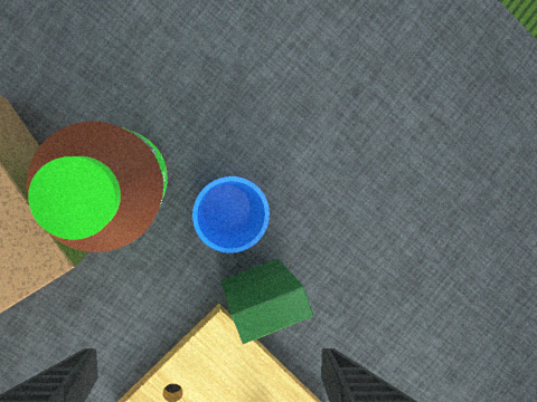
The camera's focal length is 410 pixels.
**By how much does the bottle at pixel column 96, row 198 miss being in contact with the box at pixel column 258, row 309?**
7.1 centimeters

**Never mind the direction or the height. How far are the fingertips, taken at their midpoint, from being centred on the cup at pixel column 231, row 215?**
4.4 centimeters

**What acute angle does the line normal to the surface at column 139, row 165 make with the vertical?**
57°

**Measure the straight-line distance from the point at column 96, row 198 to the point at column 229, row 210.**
14.4 centimeters

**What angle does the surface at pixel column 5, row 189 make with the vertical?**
90°

